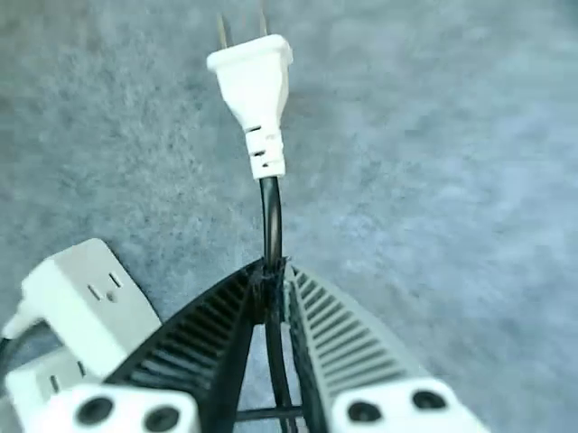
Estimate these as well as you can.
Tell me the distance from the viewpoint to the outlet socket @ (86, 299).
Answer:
Approx. 14 cm
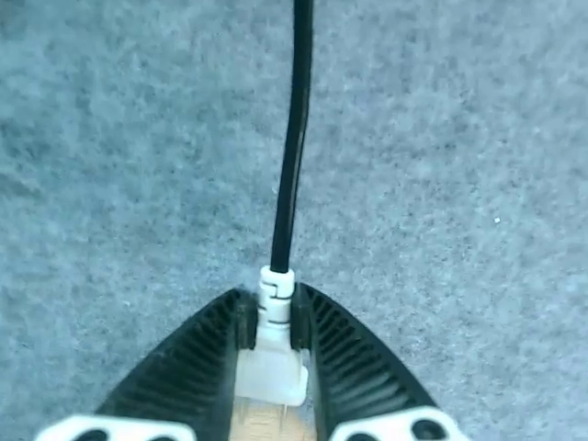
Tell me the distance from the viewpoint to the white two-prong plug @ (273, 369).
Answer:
Approx. 13 cm
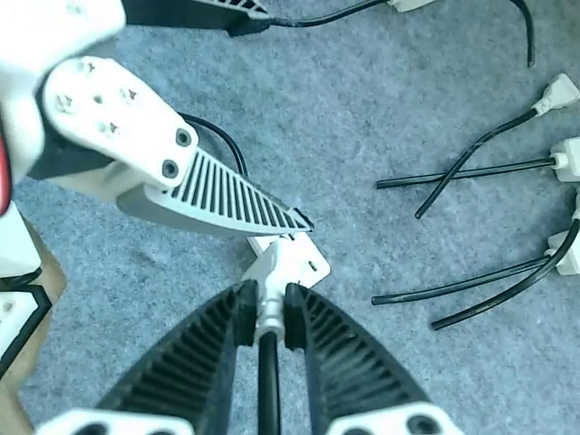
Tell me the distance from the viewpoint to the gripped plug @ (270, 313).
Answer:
Approx. 12 cm
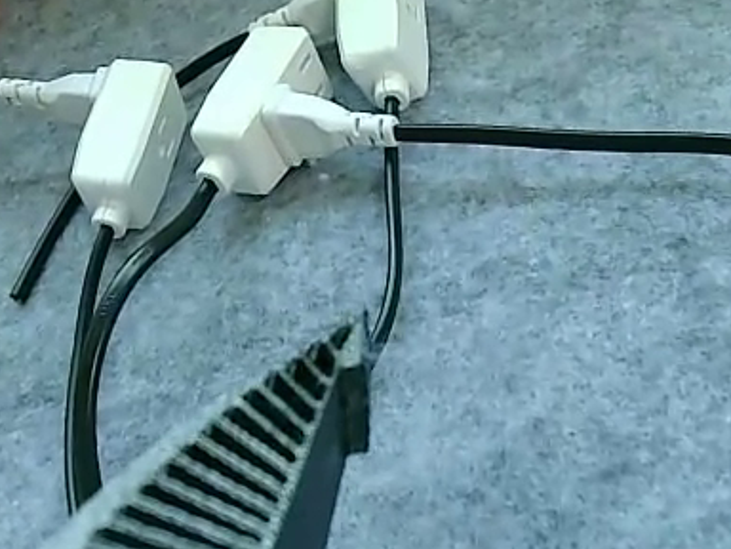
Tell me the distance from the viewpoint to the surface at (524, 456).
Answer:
Approx. 19 cm
